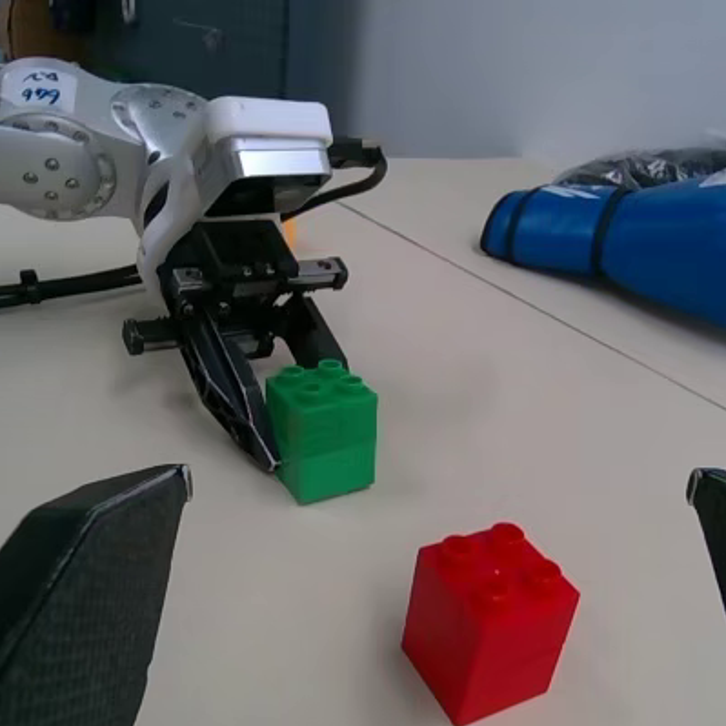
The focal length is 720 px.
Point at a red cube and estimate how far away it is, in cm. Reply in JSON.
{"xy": [492, 617], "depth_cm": 17.4}
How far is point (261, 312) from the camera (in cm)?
31.4
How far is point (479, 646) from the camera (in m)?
0.177
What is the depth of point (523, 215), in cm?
54.8
